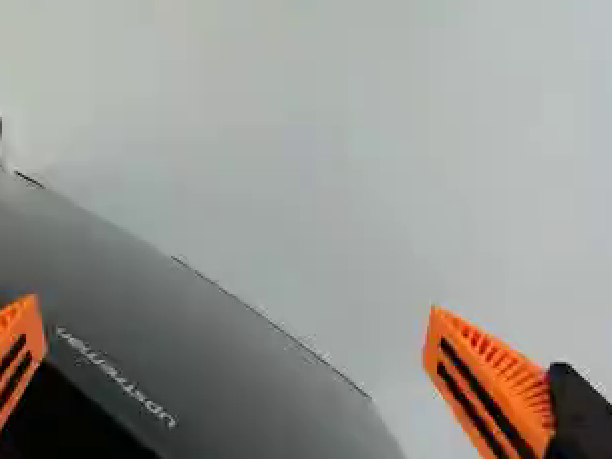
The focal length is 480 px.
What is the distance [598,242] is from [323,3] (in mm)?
722

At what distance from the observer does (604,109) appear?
100.4 centimetres

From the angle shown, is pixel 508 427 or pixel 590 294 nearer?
pixel 508 427

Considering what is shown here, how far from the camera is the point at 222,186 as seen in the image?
0.990m

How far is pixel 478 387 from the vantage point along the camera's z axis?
15.4cm

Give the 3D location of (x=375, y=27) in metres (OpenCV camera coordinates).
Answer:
(0.145, -0.433, 1.040)

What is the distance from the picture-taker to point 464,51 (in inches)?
40.49

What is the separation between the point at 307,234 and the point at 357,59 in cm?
38.9

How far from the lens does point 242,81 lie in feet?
3.367

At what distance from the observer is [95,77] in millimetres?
1038

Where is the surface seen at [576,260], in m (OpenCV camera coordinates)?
(0.488, 0.055, 0.958)

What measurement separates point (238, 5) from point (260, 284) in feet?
2.058

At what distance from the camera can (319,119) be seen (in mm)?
1009

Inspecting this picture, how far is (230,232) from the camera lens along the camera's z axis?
0.973m

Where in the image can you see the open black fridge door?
(182, 363)

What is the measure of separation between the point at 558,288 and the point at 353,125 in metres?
0.483
